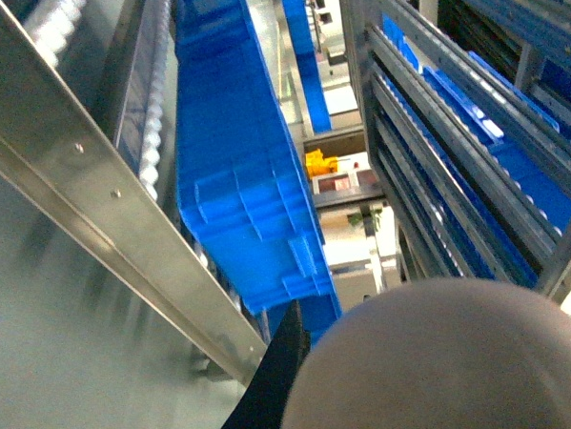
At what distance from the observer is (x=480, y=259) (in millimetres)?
883

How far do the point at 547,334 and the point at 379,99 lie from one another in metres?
1.240

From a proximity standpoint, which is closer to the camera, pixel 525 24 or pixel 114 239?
pixel 114 239

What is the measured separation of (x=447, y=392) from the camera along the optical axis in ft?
0.223

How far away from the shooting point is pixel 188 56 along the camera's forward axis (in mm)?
781

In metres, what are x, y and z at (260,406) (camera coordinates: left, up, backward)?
(0.006, -0.045, -0.089)

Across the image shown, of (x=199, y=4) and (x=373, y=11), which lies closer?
(x=199, y=4)

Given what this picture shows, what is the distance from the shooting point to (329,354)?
8.5cm

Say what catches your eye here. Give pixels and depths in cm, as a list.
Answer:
- tray (264,257): 58.0 cm

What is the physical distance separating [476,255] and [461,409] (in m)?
0.930

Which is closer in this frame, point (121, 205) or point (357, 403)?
point (357, 403)

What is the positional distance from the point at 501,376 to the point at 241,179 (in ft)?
1.450

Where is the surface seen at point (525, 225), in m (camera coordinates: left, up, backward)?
(-0.397, -0.018, -0.623)

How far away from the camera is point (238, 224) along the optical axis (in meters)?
0.521

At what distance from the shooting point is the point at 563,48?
478mm

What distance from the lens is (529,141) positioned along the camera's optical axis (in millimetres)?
569

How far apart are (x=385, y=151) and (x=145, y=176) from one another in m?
1.152

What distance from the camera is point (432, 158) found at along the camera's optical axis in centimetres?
98.8
